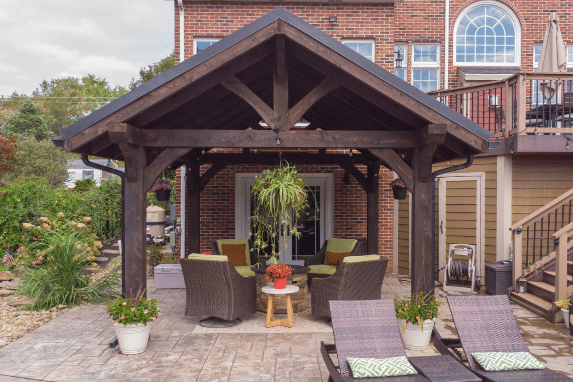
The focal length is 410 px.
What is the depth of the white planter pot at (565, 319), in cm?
482.8
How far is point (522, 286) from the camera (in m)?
6.113
